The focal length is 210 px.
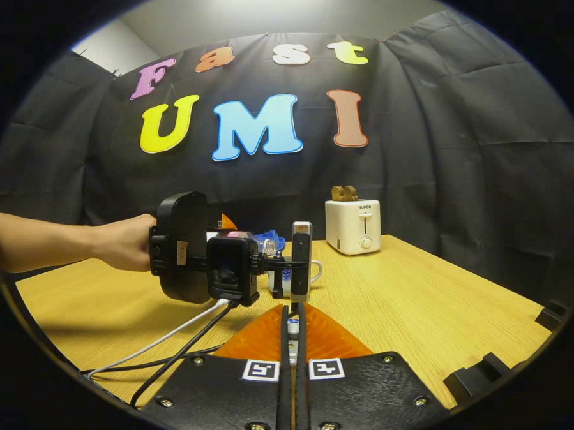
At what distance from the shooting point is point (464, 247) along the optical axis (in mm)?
495

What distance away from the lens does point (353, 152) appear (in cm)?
74.1

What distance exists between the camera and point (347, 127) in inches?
28.78

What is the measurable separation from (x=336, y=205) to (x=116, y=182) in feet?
3.158

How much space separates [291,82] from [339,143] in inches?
14.91

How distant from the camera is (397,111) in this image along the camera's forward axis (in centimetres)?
69.1

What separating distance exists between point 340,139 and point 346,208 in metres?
0.387

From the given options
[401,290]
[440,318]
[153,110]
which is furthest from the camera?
[153,110]

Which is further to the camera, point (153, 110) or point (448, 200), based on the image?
point (153, 110)

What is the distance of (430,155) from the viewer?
61.4cm

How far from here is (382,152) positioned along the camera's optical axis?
2.431ft

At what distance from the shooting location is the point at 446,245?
0.560 m

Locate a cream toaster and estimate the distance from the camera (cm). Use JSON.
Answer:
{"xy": [354, 226], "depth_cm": 51.8}

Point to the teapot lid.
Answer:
[294,326]

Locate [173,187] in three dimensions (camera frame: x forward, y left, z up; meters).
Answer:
(0.737, 0.460, 0.129)

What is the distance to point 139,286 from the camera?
35.1 centimetres

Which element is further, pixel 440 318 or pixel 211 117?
pixel 211 117

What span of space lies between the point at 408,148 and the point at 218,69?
0.952 meters

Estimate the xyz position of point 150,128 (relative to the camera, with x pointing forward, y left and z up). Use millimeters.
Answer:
(704, 626, 449)
